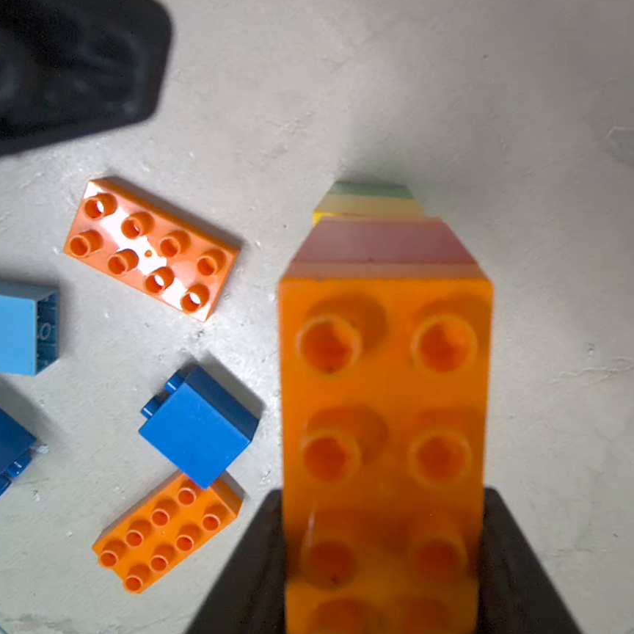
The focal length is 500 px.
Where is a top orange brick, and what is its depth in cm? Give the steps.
Position in the image: (127, 237)
Opposite edges: (130, 286), (167, 212)
Span in the image = √((167 − 130)² + (286 − 212)²) = 83 px
True span ≈ 3.4 cm
Depth = focal length × true span / span in the image = 500 × 3.4 / 83 = 20.5 cm
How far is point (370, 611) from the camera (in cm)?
8.7
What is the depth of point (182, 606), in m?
0.251
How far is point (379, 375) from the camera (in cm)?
8.3
